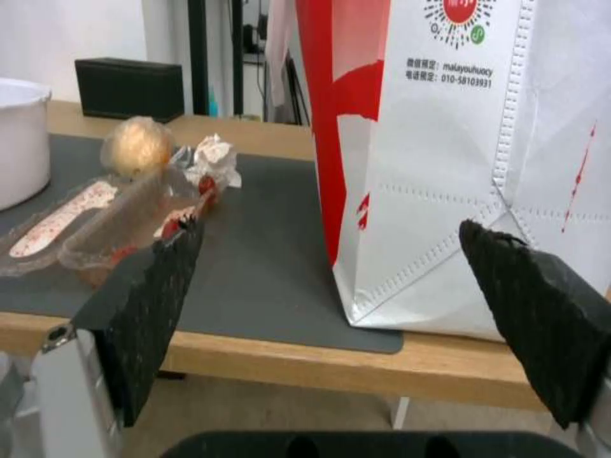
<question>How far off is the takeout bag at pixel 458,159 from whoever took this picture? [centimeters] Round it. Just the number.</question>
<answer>22</answer>
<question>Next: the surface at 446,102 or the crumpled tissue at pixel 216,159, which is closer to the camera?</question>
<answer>surface at 446,102</answer>
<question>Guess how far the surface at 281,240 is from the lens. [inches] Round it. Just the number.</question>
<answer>15</answer>
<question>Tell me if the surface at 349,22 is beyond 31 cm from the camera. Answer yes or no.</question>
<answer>No.</answer>
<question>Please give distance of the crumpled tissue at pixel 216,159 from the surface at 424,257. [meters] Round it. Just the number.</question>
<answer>0.32</answer>
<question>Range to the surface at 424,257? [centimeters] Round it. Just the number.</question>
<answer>25</answer>
